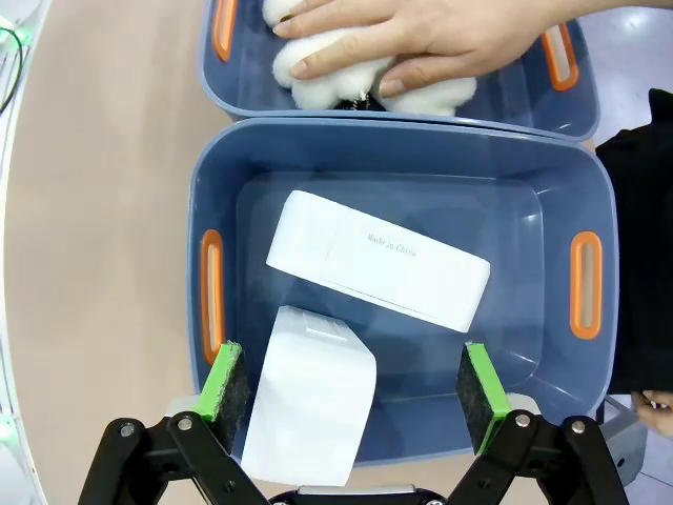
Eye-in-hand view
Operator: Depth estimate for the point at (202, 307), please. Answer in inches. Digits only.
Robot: 8.6
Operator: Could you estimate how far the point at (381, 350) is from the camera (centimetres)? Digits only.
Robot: 29.9
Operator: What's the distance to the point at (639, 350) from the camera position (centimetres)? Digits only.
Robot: 32.8
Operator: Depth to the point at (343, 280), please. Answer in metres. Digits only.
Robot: 0.223
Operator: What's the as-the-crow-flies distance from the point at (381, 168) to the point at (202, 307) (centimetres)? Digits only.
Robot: 17.2
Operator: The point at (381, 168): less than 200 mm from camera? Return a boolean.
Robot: False
